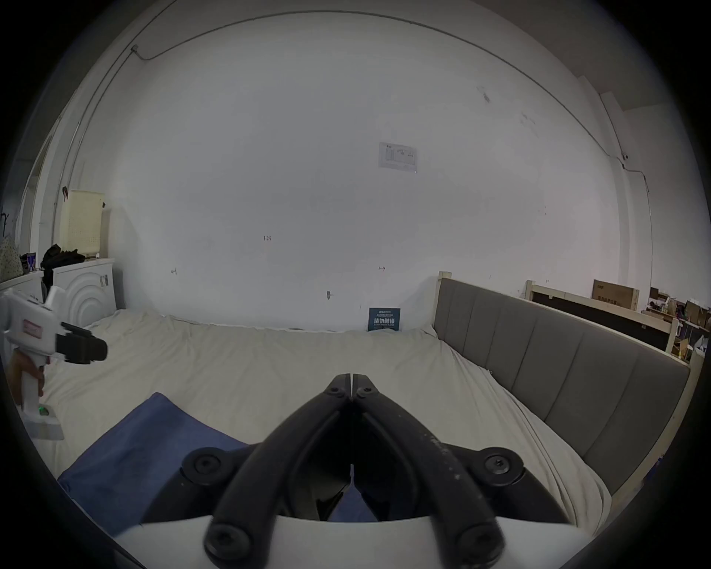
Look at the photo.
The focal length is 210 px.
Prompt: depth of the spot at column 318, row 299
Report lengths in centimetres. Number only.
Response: 108.5

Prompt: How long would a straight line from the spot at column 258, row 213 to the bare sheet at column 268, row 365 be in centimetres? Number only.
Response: 75.8

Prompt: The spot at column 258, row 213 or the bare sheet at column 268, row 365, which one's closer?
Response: bare sheet at column 268, row 365

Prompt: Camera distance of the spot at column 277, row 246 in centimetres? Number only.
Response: 101.9

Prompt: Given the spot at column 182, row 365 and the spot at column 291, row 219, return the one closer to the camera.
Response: spot at column 182, row 365

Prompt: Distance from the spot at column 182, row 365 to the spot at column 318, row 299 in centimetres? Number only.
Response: 71.8

